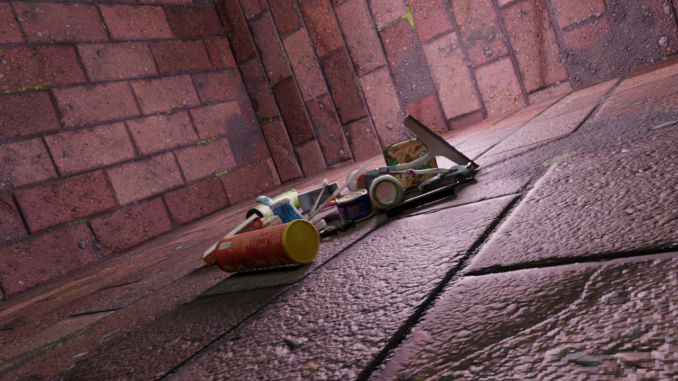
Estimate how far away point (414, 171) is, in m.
1.02
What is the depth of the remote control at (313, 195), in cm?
147.4
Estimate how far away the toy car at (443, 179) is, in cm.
101.0
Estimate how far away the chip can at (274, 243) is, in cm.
83.5
